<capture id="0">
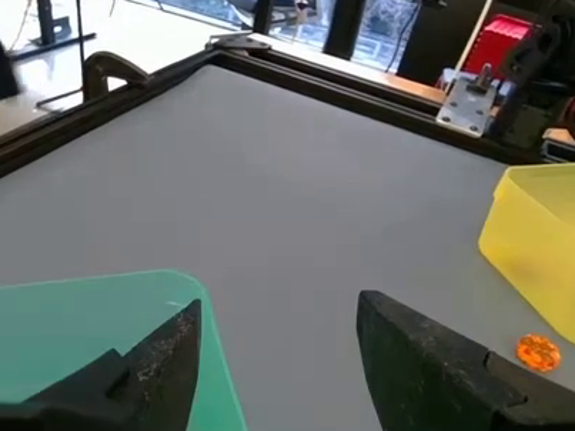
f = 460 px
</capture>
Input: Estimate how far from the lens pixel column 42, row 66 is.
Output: 237.3 centimetres
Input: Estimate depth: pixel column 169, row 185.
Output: 37.3 centimetres
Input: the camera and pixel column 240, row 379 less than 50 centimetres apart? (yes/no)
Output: Yes
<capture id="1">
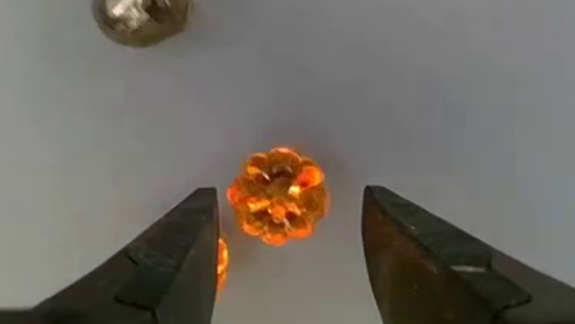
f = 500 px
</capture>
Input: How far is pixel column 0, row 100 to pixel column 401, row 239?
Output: 9.6 centimetres
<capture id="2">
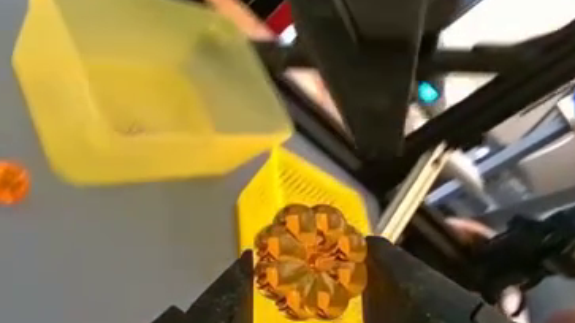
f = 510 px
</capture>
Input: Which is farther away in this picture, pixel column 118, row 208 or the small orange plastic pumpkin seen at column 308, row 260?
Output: Pixel column 118, row 208
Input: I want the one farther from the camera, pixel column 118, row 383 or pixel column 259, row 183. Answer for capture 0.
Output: Pixel column 259, row 183
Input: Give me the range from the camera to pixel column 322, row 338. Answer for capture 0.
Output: 28.2 centimetres
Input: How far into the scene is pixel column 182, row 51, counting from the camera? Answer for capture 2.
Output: 44.1 centimetres
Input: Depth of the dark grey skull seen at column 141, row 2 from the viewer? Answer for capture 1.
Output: 9.5 centimetres
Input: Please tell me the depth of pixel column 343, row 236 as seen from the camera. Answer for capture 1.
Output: 12.8 centimetres
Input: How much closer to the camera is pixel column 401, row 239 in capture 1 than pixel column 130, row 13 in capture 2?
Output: 27.4 centimetres
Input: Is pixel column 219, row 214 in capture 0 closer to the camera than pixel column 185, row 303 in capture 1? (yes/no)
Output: No
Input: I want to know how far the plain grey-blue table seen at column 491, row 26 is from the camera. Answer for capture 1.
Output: 11.0 centimetres
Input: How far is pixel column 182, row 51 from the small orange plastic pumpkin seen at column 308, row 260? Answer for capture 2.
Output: 37.3 centimetres
